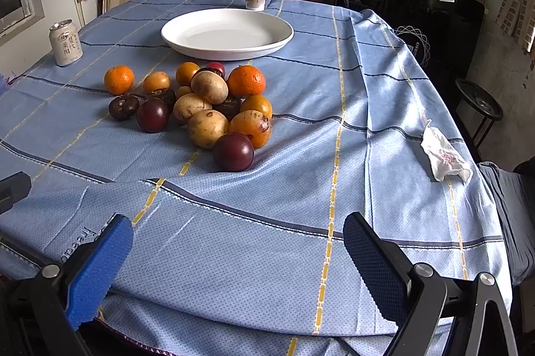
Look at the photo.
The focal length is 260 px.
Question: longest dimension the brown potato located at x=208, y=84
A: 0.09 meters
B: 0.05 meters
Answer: B

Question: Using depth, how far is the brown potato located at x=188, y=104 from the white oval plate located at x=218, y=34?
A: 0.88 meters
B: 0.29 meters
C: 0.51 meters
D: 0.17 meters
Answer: B

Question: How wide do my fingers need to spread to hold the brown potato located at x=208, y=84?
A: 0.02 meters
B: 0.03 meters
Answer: B

